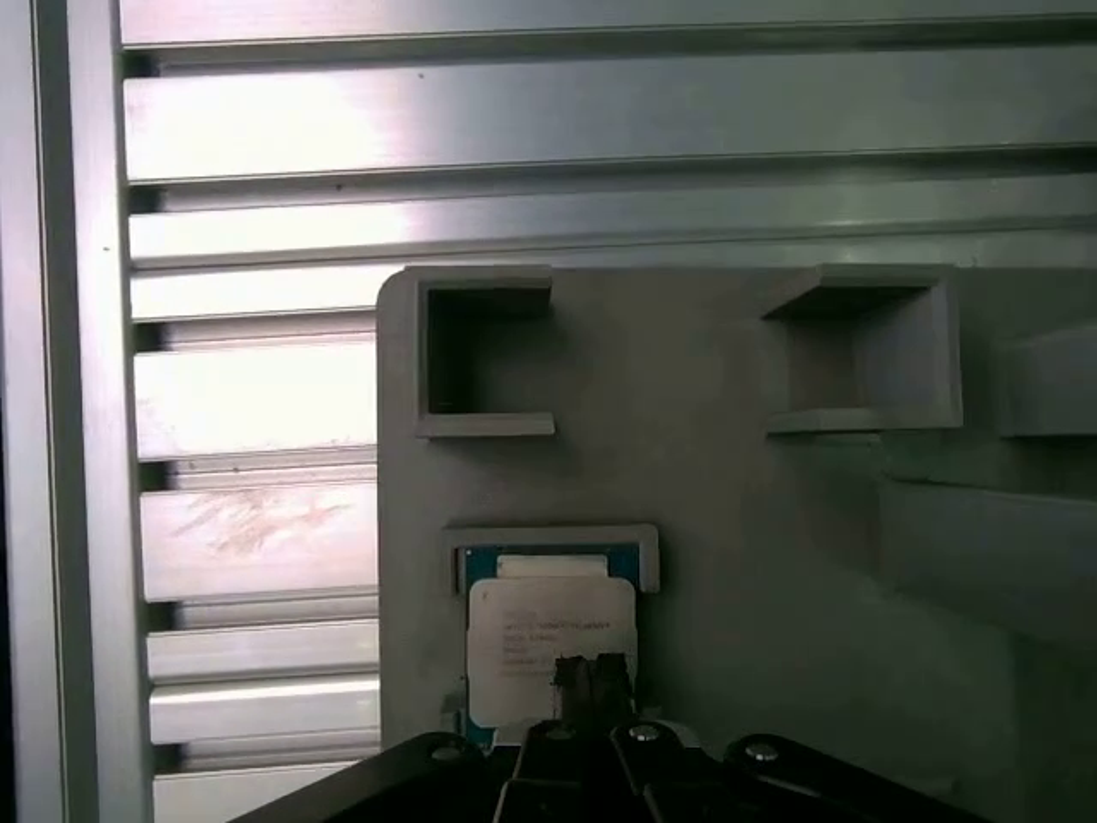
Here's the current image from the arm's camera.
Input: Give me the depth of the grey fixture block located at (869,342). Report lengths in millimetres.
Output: 183 millimetres
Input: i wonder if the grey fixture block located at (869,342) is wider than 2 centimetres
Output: Yes
